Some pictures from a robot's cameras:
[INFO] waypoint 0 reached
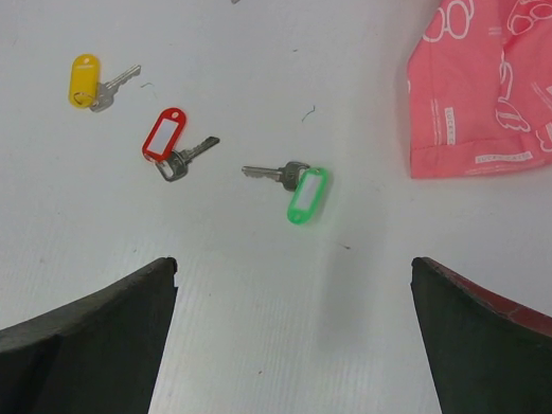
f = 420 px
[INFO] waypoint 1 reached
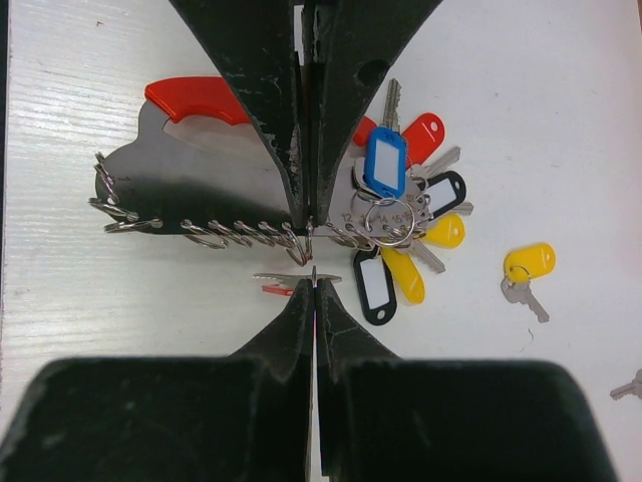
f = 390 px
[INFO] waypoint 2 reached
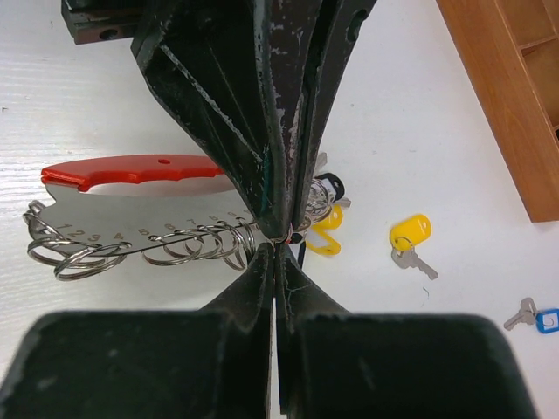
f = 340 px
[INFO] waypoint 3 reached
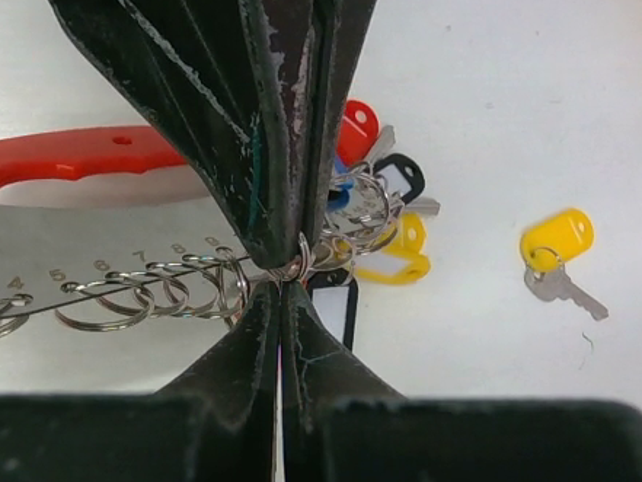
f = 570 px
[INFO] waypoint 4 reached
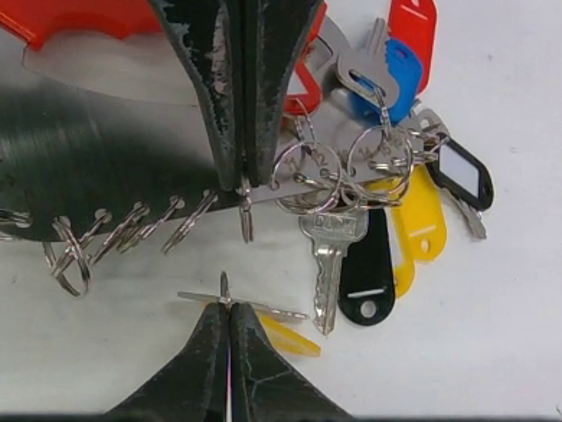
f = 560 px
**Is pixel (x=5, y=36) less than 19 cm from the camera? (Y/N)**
Y

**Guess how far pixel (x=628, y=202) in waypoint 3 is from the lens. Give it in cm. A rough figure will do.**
around 31 cm

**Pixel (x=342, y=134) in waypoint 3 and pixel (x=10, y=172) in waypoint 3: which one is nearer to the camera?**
pixel (x=10, y=172) in waypoint 3

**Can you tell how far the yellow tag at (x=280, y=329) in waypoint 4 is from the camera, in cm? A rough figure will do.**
around 19 cm

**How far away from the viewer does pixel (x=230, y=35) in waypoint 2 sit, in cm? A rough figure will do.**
around 10 cm

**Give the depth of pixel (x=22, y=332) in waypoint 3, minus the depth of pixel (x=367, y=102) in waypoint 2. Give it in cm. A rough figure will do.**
-11 cm

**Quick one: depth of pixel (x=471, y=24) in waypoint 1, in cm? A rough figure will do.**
around 25 cm

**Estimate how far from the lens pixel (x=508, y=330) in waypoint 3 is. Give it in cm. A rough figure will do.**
around 26 cm

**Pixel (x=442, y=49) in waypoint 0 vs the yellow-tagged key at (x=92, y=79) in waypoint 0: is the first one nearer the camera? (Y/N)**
Y

